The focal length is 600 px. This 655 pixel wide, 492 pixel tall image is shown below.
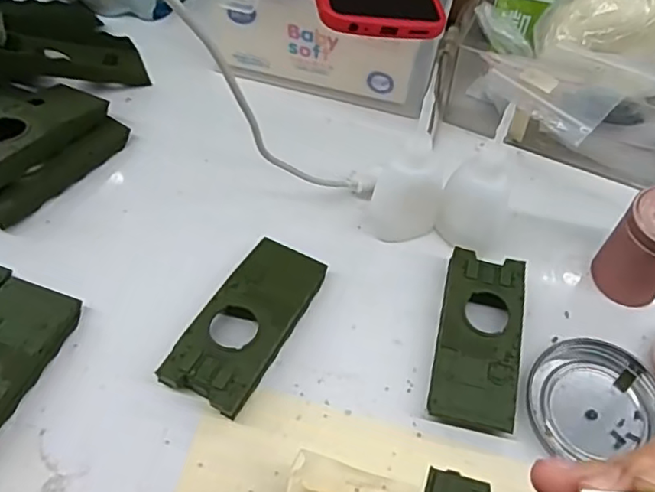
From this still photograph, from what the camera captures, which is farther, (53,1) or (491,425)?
(53,1)

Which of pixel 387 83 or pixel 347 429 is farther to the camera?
pixel 387 83

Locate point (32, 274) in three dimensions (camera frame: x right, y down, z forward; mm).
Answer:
(-170, 16, 363)

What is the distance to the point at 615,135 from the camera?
40.9 cm

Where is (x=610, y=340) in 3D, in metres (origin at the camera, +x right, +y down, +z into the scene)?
(0.171, 0.057, 0.353)

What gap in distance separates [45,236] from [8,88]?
0.147 meters

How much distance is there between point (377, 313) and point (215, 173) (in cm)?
15.2

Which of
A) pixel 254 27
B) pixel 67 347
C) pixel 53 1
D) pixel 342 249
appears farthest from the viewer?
pixel 53 1

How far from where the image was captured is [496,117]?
0.450 m

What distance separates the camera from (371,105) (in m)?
0.477

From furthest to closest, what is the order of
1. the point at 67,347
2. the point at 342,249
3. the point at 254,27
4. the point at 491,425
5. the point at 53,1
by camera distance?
the point at 53,1 → the point at 254,27 → the point at 342,249 → the point at 67,347 → the point at 491,425

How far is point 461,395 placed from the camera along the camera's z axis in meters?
0.318

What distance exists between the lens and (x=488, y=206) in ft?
1.182

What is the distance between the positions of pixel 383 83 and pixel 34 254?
0.262 metres

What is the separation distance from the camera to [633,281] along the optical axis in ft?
1.162

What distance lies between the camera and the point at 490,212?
36.3 cm

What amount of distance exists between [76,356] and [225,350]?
8.5cm

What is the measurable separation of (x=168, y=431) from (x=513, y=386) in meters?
0.182

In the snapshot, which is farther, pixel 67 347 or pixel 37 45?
pixel 37 45

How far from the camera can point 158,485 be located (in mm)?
303

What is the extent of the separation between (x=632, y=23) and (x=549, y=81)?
0.059 m

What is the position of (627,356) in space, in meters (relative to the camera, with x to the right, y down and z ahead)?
(0.178, 0.065, 0.346)

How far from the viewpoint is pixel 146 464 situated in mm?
308
